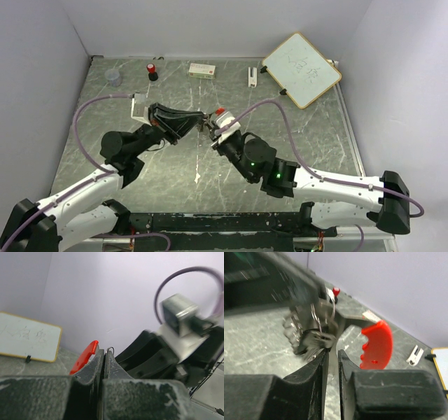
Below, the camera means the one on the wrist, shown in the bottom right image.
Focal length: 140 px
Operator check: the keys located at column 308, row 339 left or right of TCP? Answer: left
